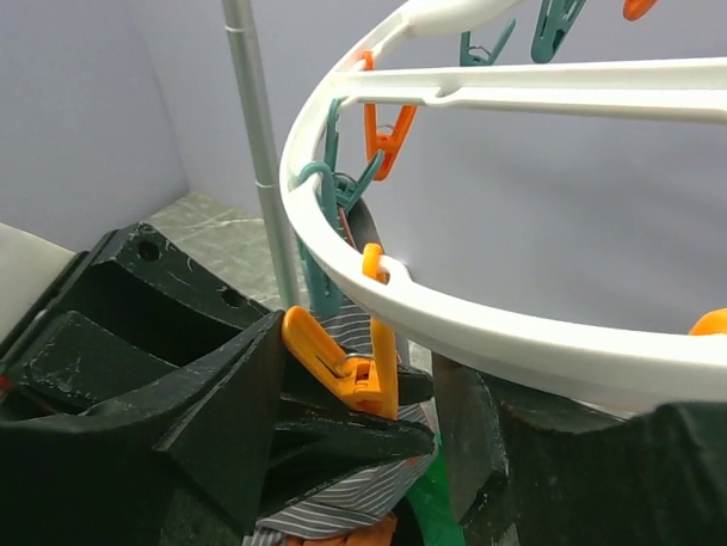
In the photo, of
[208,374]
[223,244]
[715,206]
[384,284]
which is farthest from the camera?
[223,244]

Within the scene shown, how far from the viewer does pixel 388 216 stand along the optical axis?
655mm

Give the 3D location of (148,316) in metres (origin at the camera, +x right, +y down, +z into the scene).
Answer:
(-0.072, 0.014, 0.158)

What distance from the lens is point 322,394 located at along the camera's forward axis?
15.8 cm

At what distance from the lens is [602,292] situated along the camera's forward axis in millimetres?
522

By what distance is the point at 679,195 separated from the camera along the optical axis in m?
0.421

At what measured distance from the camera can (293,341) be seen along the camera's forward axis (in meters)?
0.142

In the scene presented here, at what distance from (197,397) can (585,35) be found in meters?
0.451

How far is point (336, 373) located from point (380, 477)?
0.255 m

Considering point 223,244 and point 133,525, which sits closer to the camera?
point 133,525

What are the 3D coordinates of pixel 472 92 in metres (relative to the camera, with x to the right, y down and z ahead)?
(0.038, -0.064, 0.163)

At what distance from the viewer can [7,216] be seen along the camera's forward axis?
2.252 ft

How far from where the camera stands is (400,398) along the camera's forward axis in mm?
170

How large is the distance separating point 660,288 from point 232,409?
512 mm

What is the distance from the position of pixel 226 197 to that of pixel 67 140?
10.24 inches

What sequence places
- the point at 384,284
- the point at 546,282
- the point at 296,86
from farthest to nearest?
the point at 296,86 > the point at 546,282 > the point at 384,284

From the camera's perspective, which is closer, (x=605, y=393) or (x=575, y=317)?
(x=605, y=393)

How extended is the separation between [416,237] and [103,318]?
0.521 metres

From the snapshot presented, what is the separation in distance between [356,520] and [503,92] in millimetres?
367

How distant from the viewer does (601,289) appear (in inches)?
20.48

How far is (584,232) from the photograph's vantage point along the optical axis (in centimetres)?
49.6

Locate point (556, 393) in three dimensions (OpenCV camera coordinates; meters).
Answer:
(0.036, 0.023, 0.088)

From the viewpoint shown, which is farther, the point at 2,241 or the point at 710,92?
the point at 2,241
